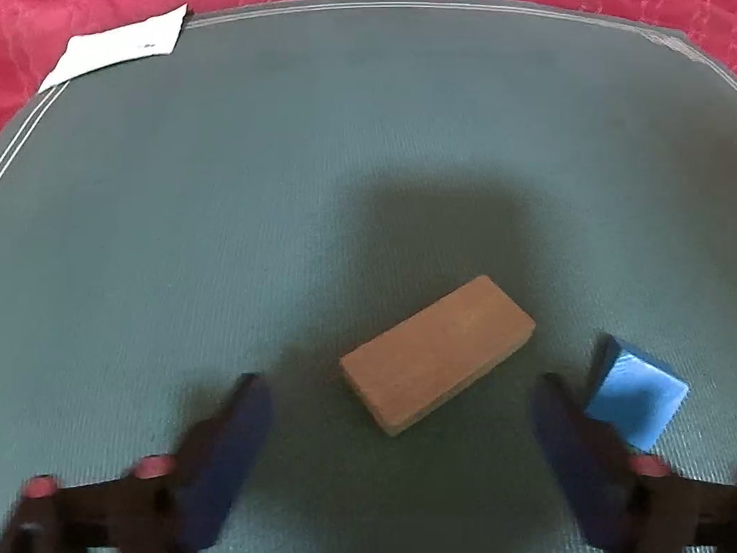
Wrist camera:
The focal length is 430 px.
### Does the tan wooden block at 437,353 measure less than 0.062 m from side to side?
Yep.

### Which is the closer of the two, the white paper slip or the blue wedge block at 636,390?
blue wedge block

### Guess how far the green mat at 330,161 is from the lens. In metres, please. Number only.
0.208

